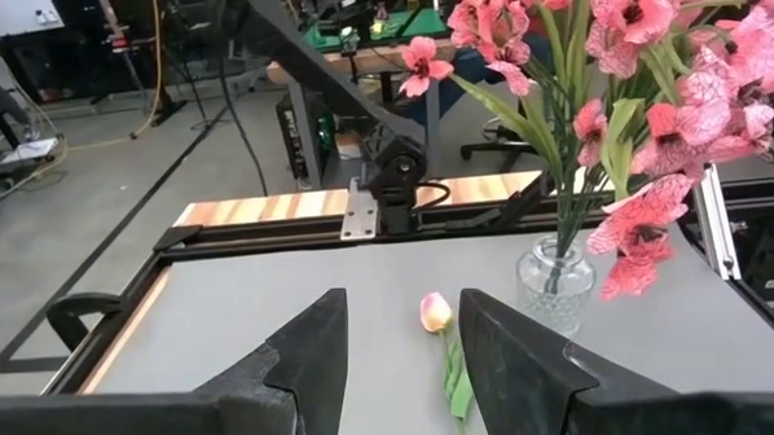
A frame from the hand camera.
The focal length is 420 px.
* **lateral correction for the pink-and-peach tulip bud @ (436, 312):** right
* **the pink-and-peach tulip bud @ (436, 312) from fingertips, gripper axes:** right by 65 mm, down by 173 mm and forward by 297 mm
